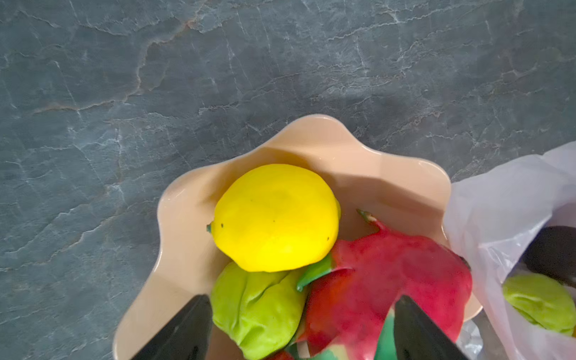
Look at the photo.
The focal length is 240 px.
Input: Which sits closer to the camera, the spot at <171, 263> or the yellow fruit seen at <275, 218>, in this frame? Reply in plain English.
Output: Of the two, the spot at <171, 263> and the yellow fruit seen at <275, 218>, the one nearest the camera is the yellow fruit seen at <275, 218>.
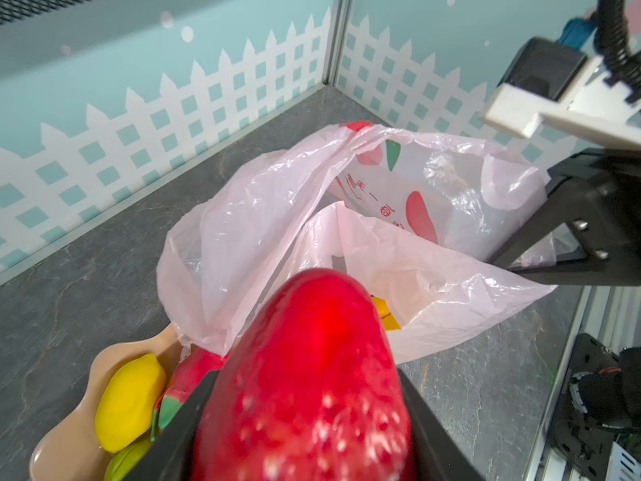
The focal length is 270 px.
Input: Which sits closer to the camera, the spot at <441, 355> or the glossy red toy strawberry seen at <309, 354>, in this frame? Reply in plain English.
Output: Of the two, the spot at <441, 355> and the glossy red toy strawberry seen at <309, 354>, the one nearest the camera is the glossy red toy strawberry seen at <309, 354>.
